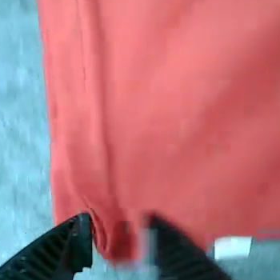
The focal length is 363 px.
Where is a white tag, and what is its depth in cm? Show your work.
Pixel: (232, 248)
Edges: (214, 249), (250, 245)
Apparent span = sqrt((250 - 214)^2 + (249 - 245)^2) = 36 px
Real span: about 1.6 cm
Distance = focal length * real span / apparent span = 363 * 1.6 / 36 = 16.1 cm
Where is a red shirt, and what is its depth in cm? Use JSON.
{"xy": [180, 98], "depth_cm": 15.2}
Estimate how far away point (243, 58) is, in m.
0.148
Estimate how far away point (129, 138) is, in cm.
15.5
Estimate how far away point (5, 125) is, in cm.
15.3
